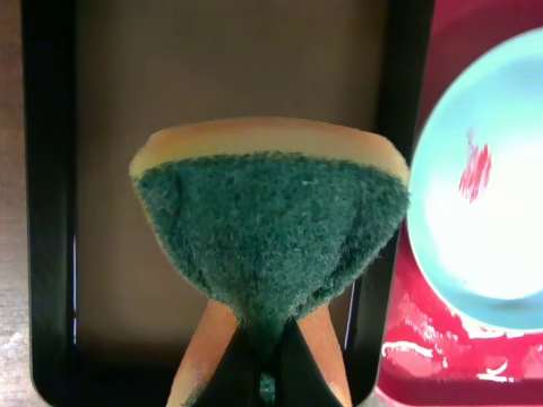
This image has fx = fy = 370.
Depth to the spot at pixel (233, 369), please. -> Its depth is about 66 mm.
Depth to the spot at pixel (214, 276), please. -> Its depth is about 79 mm.
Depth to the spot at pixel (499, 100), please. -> Its depth is about 226 mm.
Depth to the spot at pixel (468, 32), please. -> Its depth is about 219 mm.
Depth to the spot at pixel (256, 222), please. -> Its depth is about 74 mm.
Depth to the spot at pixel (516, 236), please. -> Its depth is about 245 mm.
